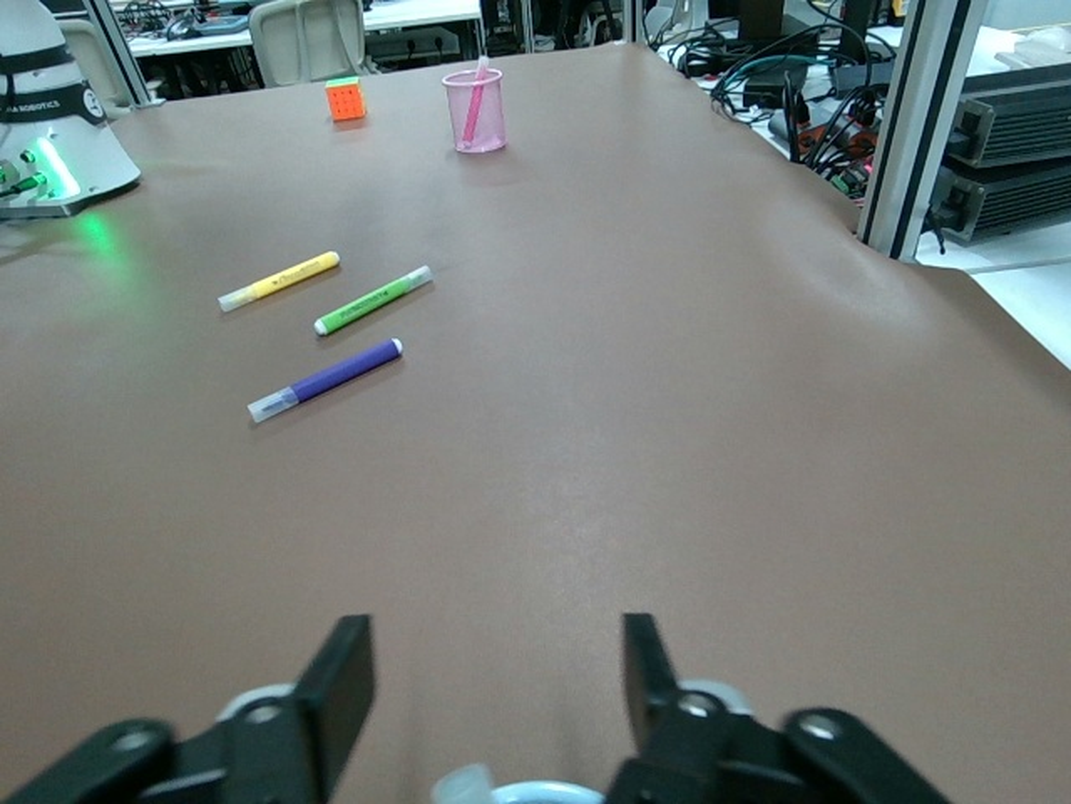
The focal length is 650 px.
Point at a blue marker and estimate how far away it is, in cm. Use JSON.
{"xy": [389, 350], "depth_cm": 54.2}
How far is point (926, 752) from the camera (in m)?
0.272
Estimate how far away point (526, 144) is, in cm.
98.2
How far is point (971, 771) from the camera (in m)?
0.265
